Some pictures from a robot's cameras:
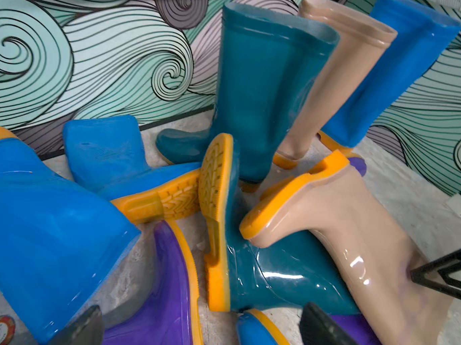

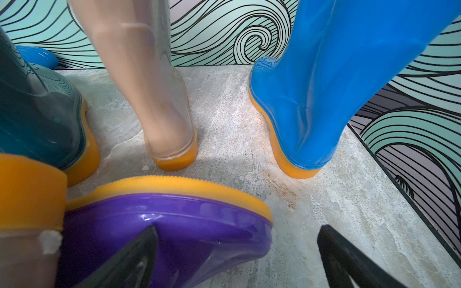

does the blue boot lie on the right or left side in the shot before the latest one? Left.
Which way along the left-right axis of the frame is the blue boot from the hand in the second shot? Right.
